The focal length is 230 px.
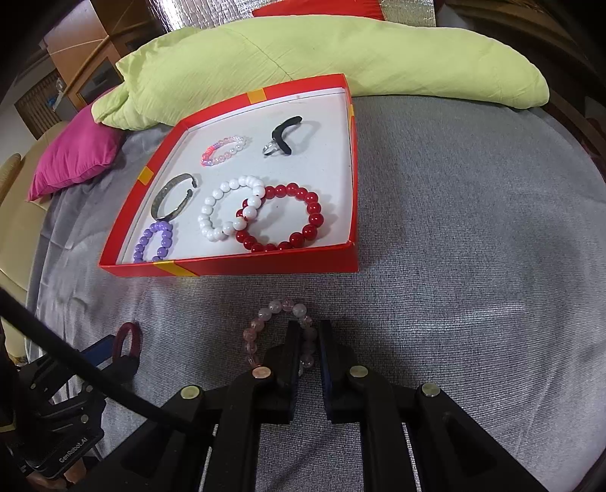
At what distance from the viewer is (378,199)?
15.4cm

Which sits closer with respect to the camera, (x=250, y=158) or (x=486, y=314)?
(x=486, y=314)

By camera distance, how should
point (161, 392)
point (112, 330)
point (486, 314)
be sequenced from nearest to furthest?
point (486, 314) < point (161, 392) < point (112, 330)

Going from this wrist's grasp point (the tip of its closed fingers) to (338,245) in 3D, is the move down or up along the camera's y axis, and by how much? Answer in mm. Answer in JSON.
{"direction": "up", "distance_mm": 47}

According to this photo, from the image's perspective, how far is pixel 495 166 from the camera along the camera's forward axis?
0.147 m

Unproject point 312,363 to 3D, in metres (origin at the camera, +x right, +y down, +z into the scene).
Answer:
(0.003, 0.051, 0.116)

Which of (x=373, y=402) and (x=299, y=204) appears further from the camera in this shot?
(x=299, y=204)

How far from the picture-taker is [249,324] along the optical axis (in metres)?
0.136

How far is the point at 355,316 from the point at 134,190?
29.6cm

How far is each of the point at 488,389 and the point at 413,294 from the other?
0.074 m

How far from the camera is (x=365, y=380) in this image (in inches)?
2.85

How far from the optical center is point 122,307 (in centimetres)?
17.5

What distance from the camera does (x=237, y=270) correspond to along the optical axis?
146 millimetres

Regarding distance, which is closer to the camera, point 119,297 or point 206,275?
point 206,275

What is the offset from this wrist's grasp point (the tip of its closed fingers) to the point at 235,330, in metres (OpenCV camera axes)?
(-0.046, 0.003, 0.007)

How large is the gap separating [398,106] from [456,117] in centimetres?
7.3

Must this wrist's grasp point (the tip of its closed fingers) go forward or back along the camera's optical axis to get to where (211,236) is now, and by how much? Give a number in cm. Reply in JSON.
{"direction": "forward", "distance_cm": 3.6}

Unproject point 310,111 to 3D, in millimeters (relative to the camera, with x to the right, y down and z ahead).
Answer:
(4, -182, 228)

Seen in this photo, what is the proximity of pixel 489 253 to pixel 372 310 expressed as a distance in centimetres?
9.0

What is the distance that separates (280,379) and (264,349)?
5.3cm

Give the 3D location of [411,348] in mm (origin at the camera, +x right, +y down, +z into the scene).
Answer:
(54, 42, 108)

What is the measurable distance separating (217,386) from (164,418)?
0.086 metres

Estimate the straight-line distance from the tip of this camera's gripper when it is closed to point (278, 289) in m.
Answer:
0.031

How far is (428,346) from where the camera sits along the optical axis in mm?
105

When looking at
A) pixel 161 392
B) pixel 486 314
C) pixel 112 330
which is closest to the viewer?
pixel 486 314

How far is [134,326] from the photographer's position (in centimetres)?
15.8

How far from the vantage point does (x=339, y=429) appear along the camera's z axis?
0.098m
